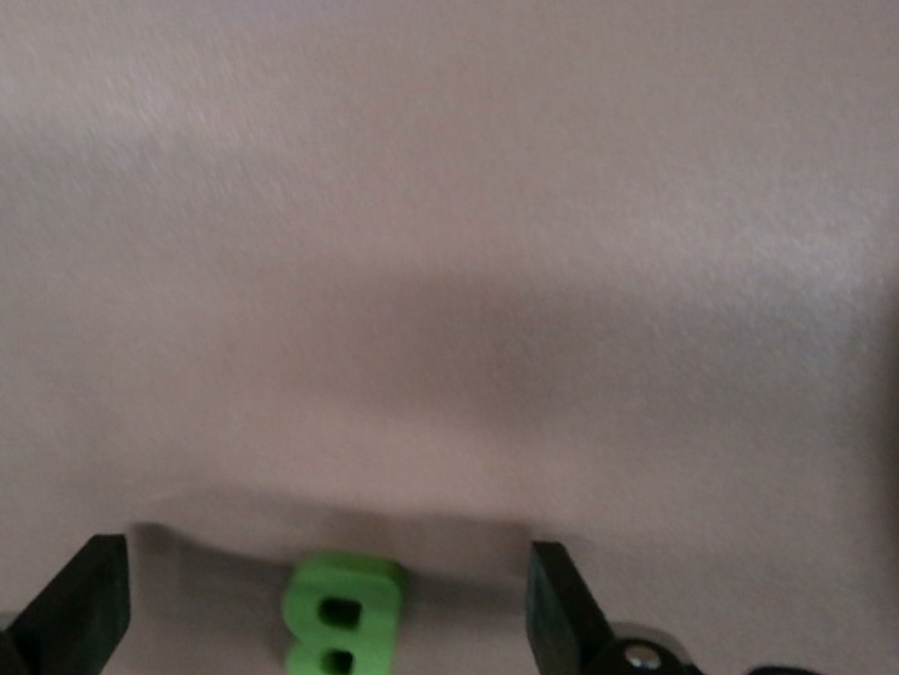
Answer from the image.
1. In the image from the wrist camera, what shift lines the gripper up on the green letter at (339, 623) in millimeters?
Move 3 mm right and 4 mm down.
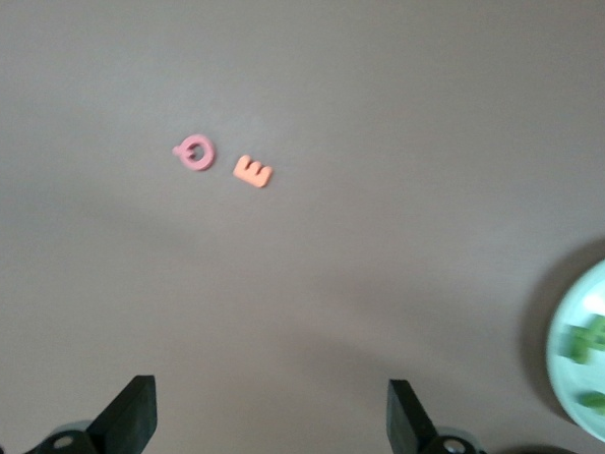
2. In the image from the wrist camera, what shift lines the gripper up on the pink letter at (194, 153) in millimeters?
Move 91 mm left and 136 mm up.
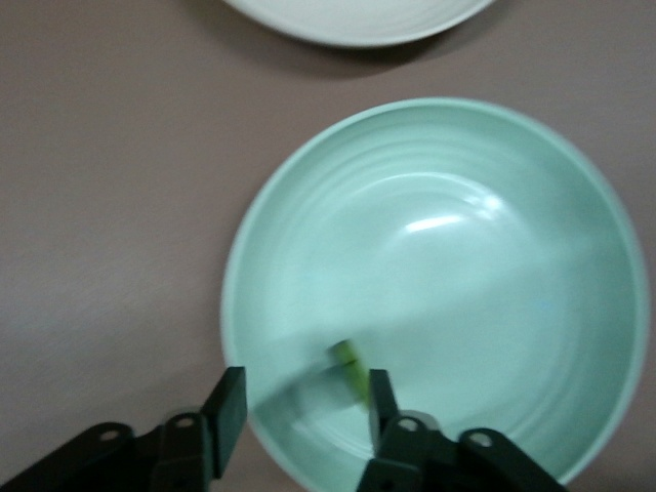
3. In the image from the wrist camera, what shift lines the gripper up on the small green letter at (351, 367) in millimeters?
Move 20 mm right and 1 mm up.
